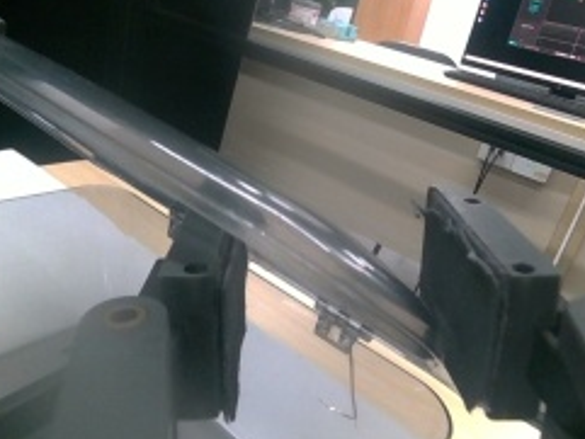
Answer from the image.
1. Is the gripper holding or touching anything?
The jaws are open and a clear tube-like object passes by them, but it isn't clear whether they are touching it.
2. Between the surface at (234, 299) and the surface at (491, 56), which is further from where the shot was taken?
The surface at (491, 56)
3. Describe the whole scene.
Two dark gripper jaws with padded inner faces are in the foreground, with a long, clear, shiny object running diagonally near them. Below is a light wood-coloured surface with a grey area on it. In the background there is a desk with a keyboard and a screen, and a socket with cables on the panel beneath it.
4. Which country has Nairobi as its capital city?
Nairobi is the capital city of Kenya.
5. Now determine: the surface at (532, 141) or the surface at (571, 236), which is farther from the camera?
The surface at (571, 236)
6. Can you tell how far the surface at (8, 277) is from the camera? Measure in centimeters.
28.6 cm
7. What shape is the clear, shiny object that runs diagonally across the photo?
Long and rounded, like a tube
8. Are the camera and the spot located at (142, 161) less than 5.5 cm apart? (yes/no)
No
